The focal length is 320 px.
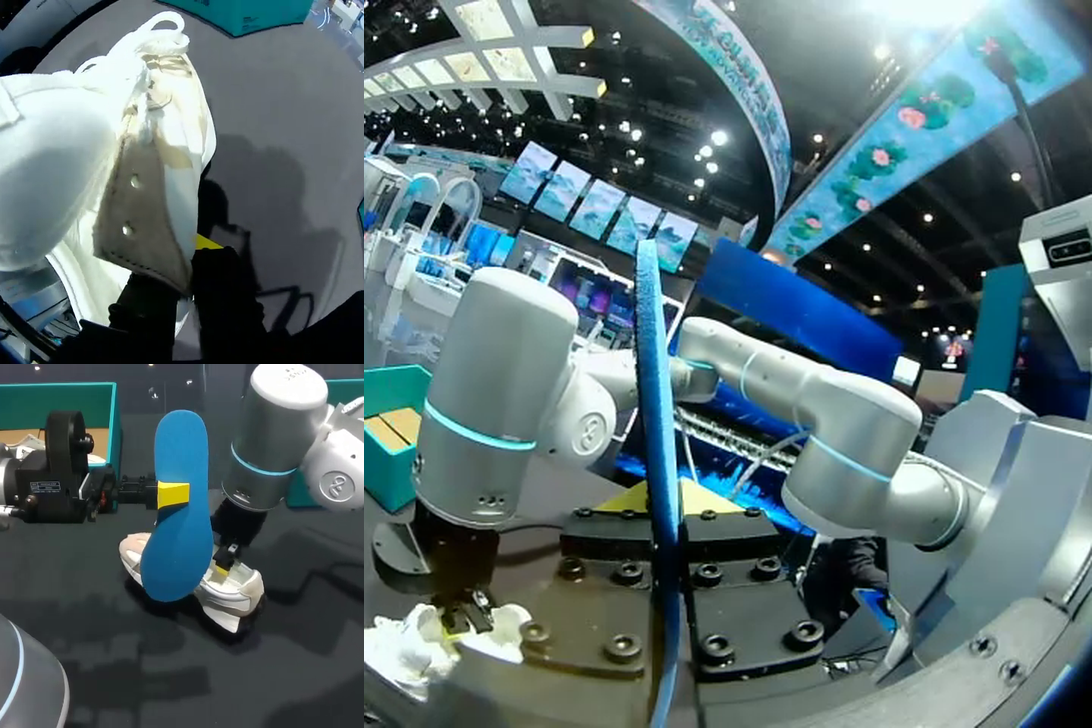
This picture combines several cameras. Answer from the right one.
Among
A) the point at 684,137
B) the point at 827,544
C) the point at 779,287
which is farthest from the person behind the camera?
the point at 684,137

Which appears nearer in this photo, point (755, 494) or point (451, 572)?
point (451, 572)

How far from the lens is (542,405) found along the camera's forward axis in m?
0.198

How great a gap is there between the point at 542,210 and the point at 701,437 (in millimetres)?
6243

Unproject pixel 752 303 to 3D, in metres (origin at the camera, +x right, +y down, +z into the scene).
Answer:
(0.190, -0.441, 2.351)

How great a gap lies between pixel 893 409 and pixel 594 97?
6.000 metres

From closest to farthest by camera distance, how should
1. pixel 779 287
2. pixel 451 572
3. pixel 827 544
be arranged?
pixel 451 572 → pixel 827 544 → pixel 779 287

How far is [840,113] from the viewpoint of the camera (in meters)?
3.348

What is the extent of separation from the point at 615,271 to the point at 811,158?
4.425m

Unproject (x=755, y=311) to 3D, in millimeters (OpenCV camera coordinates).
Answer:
(211, -385, 2358)

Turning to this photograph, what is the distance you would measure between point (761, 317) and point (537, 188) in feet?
20.522

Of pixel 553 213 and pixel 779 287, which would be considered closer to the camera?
pixel 779 287

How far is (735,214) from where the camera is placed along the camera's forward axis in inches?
250.59

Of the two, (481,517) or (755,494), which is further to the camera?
(755,494)

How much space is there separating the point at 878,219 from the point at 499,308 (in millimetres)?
6185

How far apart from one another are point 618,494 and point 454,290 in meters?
4.993

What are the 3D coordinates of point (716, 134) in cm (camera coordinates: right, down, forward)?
(-5.1, -376.3, 430.3)

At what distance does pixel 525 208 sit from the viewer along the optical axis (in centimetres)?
534.6

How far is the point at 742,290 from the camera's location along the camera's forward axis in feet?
7.671

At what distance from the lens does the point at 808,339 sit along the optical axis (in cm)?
239.8

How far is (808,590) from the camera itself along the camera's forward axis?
123.4 cm

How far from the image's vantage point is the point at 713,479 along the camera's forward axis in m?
2.340

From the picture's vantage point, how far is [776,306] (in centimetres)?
236.1
